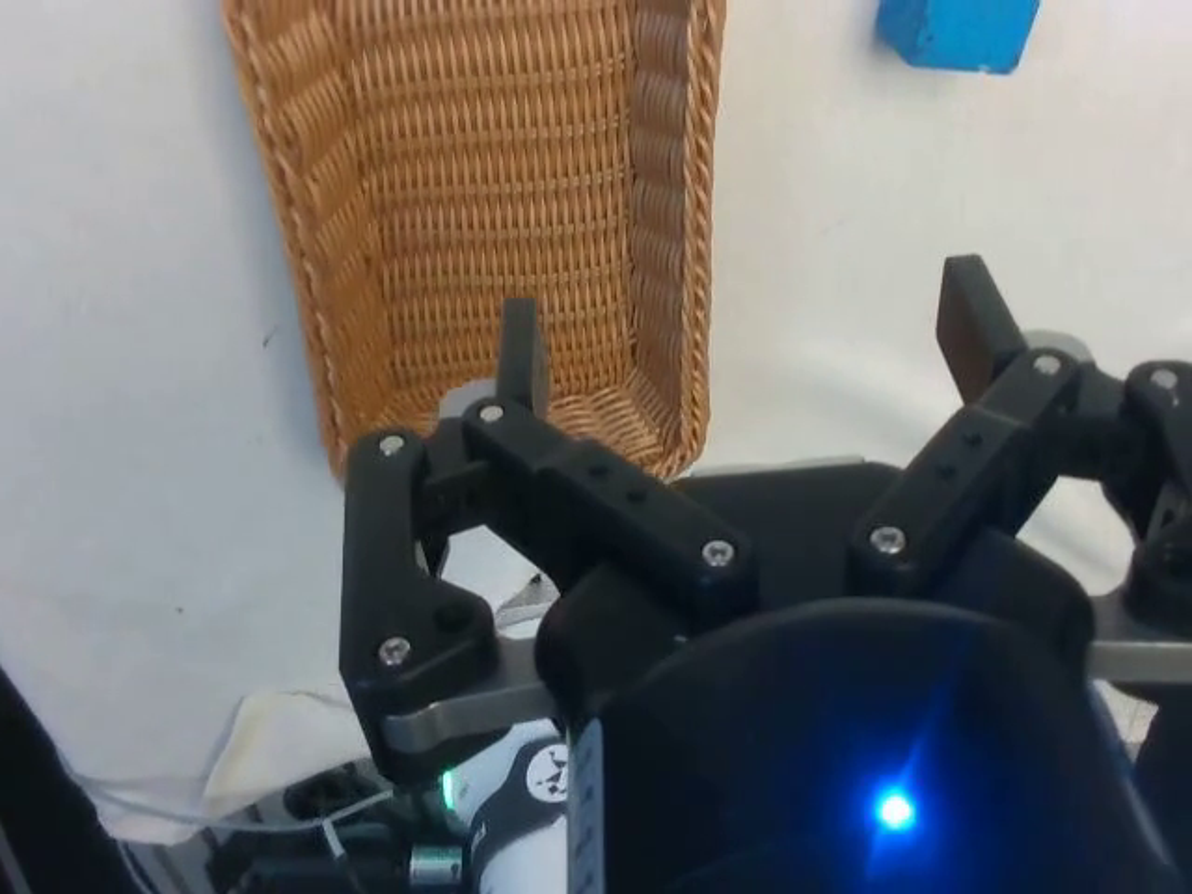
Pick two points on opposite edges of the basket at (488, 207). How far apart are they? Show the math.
Real span ≈ 18.5 cm
Edges: (285, 237), (708, 237)
Apparent span = 708 − 285 = 423 px
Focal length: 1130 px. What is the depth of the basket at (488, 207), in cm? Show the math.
Depth = focal length × real span / apparent span = 1130 × 18.5 / 423 = 49.4 cm
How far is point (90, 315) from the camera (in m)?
0.572
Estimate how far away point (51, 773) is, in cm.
80.4
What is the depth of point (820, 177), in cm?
57.0
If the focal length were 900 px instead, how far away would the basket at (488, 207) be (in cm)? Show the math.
Depth = focal length × real span / apparent span = 900 × 18.5 / 423 = 39.4 cm
